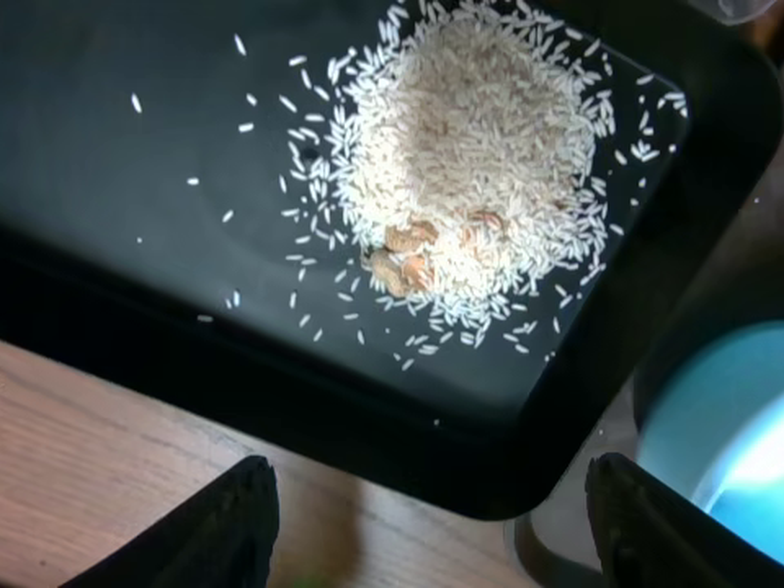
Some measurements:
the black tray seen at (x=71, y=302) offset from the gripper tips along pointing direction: 112 mm.
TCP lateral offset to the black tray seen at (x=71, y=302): 139 mm left.
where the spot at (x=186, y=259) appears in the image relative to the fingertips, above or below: Above.
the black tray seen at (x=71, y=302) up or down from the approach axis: Down.
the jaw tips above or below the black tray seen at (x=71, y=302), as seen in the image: Below.
